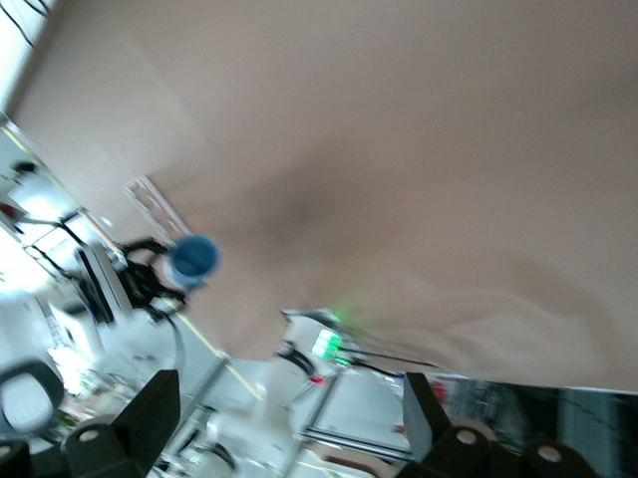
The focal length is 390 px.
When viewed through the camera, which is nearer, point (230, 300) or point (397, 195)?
point (397, 195)

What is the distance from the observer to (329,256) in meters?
0.91

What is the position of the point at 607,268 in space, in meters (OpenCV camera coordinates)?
(0.456, 0.044, 0.609)

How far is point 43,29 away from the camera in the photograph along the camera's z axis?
87.3 centimetres

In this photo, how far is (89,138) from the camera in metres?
1.07

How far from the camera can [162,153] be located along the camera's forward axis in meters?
0.96

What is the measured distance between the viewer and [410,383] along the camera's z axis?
13.9 centimetres

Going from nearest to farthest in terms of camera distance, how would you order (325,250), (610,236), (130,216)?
1. (610,236)
2. (325,250)
3. (130,216)

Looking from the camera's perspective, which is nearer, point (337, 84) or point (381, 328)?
point (337, 84)

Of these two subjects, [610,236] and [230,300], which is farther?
[230,300]

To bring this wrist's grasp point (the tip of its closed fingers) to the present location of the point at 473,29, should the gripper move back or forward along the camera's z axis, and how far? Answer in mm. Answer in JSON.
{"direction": "forward", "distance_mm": 327}

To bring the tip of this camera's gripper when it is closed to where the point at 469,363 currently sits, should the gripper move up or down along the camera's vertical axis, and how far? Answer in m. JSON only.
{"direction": "down", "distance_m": 0.237}

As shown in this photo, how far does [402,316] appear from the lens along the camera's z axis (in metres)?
0.93

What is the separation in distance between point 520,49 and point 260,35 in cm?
39.4

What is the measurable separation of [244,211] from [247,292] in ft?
1.13

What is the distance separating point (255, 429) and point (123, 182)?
0.79 meters

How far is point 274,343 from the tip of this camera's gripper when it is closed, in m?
1.23

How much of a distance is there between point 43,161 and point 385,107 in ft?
4.11

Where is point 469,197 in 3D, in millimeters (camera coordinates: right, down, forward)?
(247, -72, 644)

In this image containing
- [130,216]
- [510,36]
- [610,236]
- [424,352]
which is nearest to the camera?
[510,36]

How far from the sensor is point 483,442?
4.02 inches

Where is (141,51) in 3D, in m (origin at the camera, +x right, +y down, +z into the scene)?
(-0.366, -0.385, 0.776)

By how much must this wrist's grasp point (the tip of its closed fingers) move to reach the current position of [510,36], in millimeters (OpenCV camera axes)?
(247, -315, 314)

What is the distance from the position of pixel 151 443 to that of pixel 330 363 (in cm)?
104.9

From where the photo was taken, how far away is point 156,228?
4.001 ft

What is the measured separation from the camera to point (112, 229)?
1.38 m

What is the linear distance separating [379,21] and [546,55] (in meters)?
0.22
